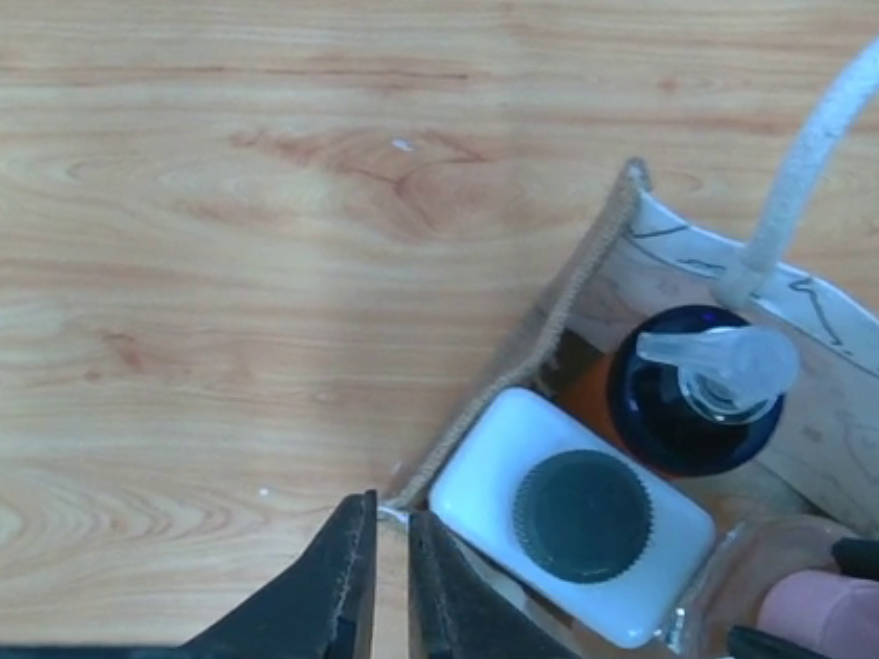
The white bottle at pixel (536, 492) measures 45 mm across.
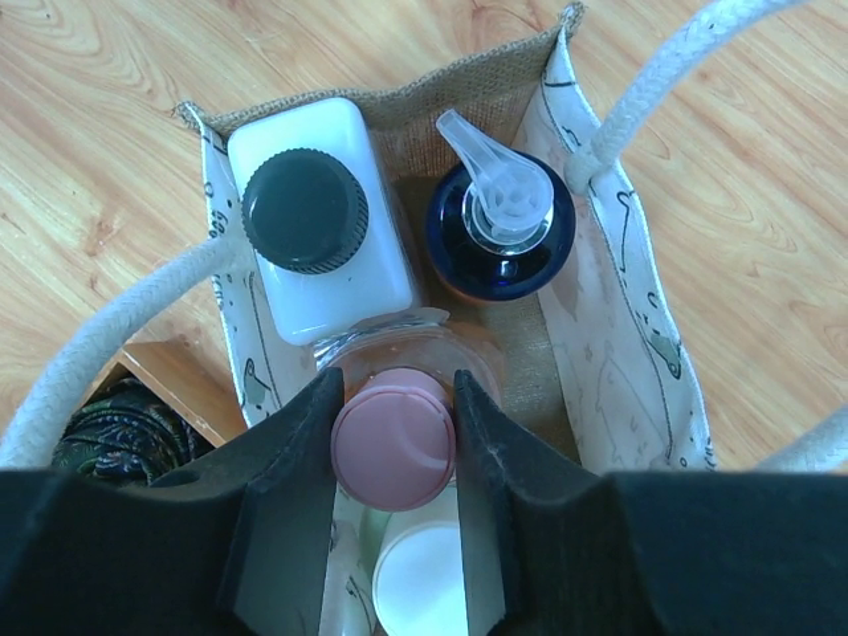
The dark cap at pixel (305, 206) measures 35 mm across.
